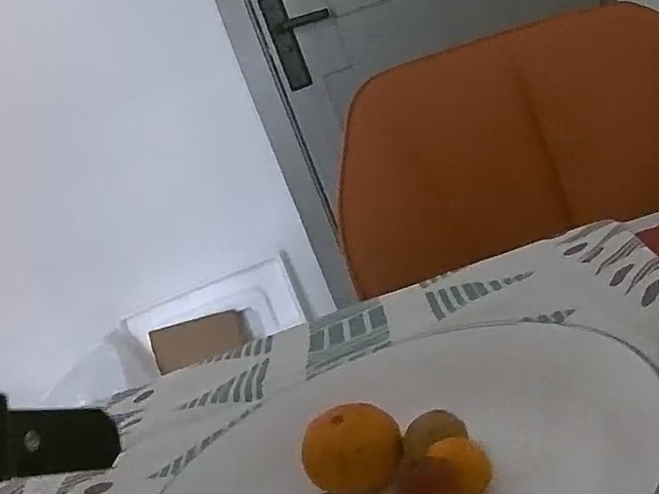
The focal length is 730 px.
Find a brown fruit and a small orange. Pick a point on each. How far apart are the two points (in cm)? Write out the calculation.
Brown fruit: at (431, 427), depth ≈ 29.9 cm
Small orange: at (354, 440), depth ≈ 29.9 cm
Difference in the image plane ≈ 3.2 cm
Depth difference = 29.9 - 29.9 = 0.0 cm
Total distance = sqrt(difference in the image plane^2 + depth difference^2) = sqrt(3.2^2 + 0.0^2) = 3.2 cm
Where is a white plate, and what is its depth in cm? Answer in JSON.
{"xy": [572, 414], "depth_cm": 28.4}
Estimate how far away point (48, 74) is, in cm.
157.0
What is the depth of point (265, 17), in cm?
156.7
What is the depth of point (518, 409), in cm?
30.6
